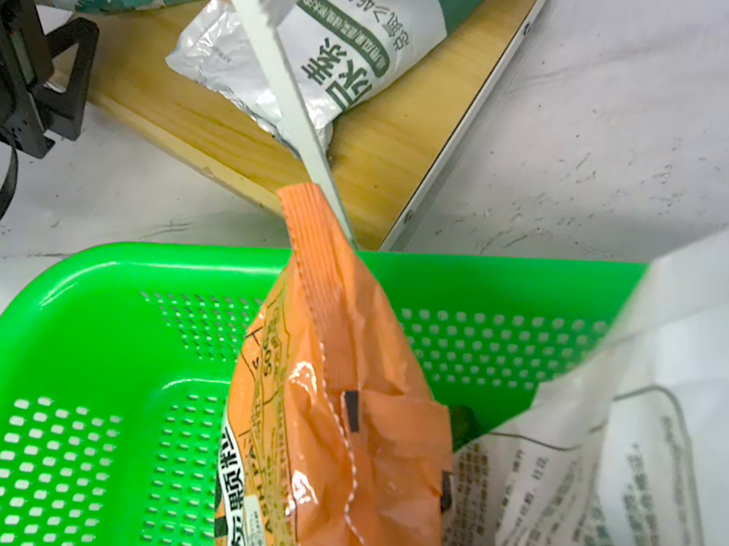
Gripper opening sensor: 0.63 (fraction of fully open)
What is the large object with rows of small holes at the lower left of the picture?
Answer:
It is a green plastic basket.
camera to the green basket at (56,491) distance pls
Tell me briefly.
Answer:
Somewhere near 26.5 centimeters.
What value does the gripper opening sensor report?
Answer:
0.63 of fully open
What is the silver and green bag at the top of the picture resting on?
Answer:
It is resting on a wooden board.
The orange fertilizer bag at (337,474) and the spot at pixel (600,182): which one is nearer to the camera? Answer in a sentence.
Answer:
The orange fertilizer bag at (337,474) is closest.
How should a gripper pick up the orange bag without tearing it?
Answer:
Grip the sealed top edge gently.
